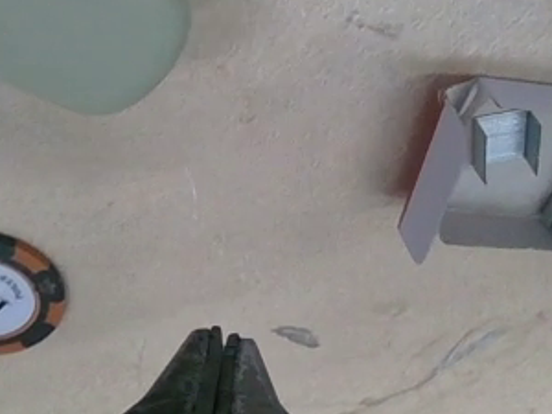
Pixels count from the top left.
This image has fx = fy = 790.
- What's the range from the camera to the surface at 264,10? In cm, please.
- Roughly 16cm.
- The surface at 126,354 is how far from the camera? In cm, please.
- 21cm from the camera.
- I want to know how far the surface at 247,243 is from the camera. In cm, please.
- Approximately 19cm.
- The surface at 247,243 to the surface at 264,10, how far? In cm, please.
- That's roughly 6cm.
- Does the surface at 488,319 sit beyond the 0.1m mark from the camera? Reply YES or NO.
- YES.
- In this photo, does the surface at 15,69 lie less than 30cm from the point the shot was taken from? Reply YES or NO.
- YES.
